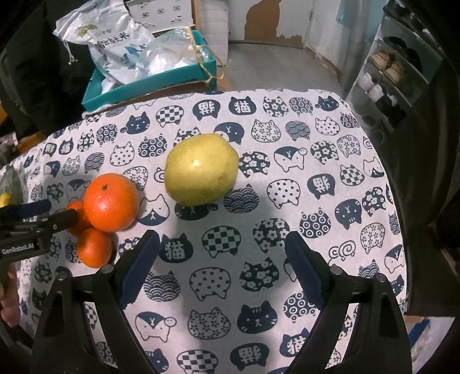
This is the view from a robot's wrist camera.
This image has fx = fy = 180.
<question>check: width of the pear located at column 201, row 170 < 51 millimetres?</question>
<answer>no</answer>
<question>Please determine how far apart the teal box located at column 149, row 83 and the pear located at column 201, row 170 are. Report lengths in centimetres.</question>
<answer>The distance is about 32.0 centimetres.</answer>
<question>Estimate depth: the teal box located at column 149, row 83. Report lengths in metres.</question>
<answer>About 0.333 metres.</answer>
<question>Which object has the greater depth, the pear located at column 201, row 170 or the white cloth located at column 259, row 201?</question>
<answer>The white cloth is the farther one.</answer>
